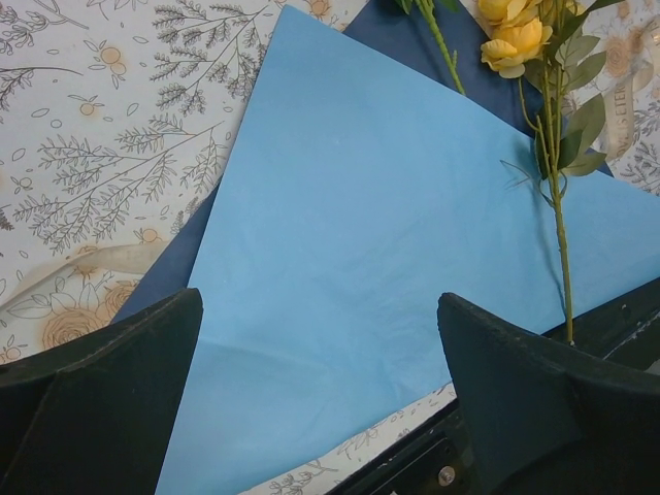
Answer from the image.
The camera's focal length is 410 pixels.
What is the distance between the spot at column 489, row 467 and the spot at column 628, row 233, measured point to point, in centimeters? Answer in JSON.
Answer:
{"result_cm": 44.7}
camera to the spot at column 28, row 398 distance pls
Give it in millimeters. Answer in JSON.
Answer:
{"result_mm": 62}
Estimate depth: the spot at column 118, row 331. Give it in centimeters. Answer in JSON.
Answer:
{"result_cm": 9.9}
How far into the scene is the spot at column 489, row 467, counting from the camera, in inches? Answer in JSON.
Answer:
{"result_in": 4.1}
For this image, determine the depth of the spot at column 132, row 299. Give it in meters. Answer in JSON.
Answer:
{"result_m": 0.297}
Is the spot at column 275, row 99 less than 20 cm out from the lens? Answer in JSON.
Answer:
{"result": false}
